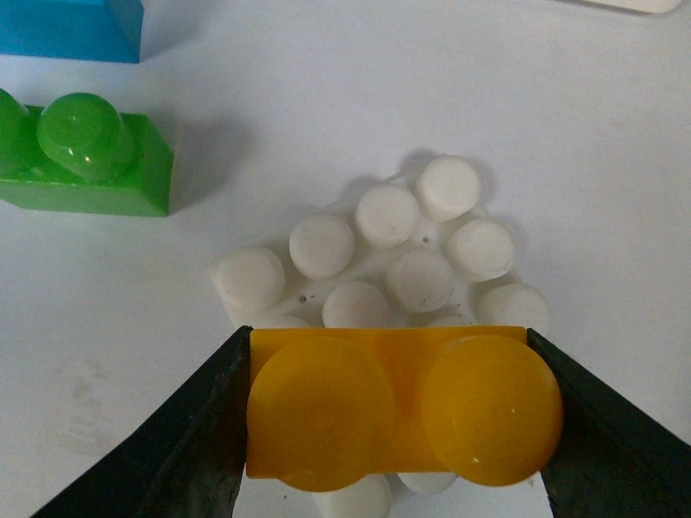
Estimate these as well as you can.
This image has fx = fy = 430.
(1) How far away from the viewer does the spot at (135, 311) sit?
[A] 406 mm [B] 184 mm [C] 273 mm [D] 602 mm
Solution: B
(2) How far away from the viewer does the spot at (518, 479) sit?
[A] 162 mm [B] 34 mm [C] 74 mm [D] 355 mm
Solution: C
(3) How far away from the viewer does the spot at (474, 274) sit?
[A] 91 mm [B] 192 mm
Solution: B
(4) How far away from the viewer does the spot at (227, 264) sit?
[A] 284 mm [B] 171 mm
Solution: B
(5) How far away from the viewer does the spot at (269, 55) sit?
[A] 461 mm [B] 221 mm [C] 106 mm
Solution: B
